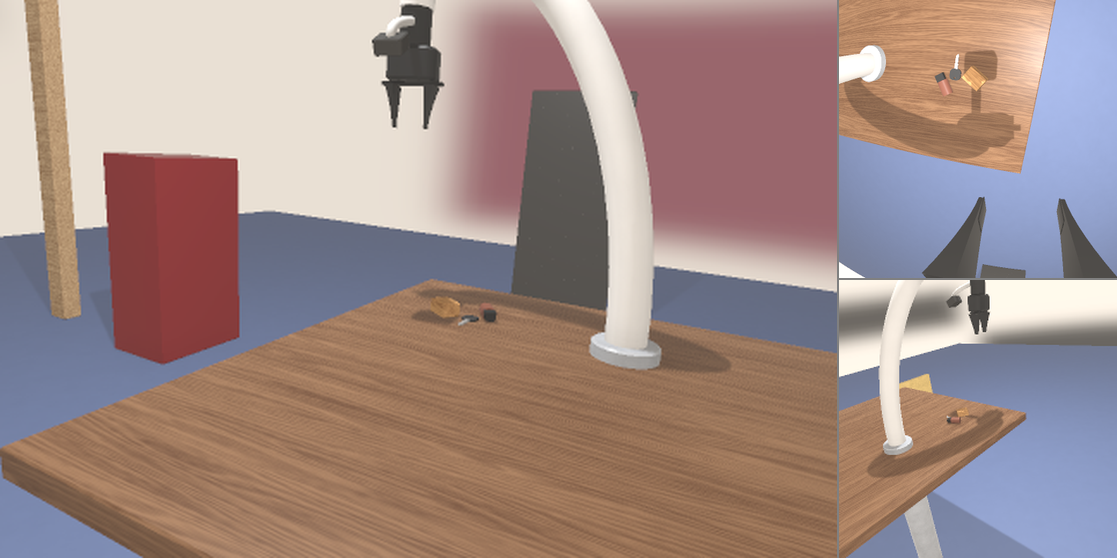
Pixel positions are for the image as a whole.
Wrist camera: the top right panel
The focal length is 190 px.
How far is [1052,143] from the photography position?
1037 mm

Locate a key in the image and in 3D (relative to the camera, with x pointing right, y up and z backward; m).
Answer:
[955,71], at (-0.049, 0.138, -0.379)

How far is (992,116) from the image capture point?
403 mm

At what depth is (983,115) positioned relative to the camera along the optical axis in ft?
1.335

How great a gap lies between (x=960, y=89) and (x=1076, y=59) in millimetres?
742

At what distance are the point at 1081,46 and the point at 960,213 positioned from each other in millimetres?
1394

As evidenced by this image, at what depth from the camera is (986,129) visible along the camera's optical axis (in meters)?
0.418

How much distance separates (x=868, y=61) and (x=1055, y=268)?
2151 mm

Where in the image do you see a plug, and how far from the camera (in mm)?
(943, 84), 379 mm

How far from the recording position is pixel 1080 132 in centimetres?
96.8

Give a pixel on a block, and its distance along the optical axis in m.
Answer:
(974, 78), 0.357 m

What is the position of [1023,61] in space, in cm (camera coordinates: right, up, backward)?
(8.2, 14.9, -34.4)

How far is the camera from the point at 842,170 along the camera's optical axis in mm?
1623

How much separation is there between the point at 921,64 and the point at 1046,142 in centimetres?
84.9

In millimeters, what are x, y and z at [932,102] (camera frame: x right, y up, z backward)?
(-104, 80, -422)

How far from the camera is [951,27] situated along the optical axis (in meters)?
0.349

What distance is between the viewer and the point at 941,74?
37.4 cm
